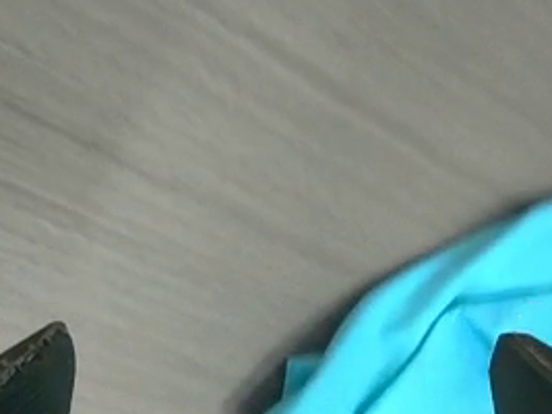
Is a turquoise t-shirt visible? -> yes
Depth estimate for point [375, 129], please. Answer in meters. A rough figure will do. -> roughly 0.35 meters
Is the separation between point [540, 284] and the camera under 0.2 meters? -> no
